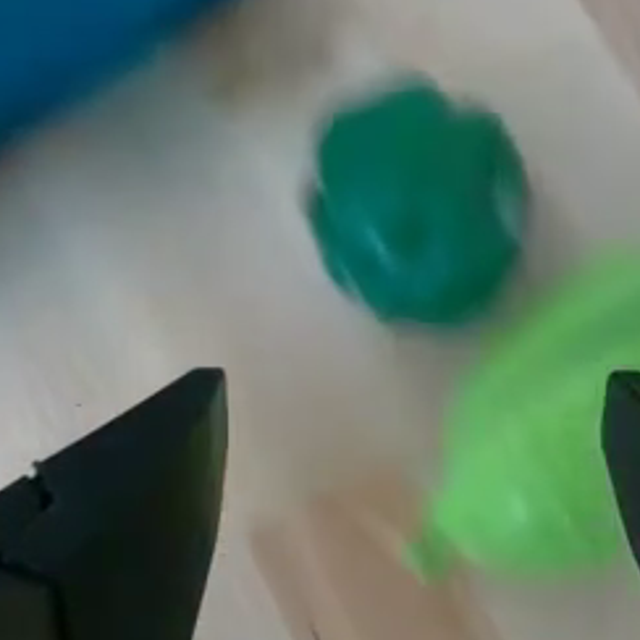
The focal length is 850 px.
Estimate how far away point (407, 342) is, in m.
0.21
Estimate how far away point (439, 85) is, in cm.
22.0
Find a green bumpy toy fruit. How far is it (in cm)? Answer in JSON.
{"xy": [418, 198], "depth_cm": 18.0}
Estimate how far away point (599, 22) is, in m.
0.21
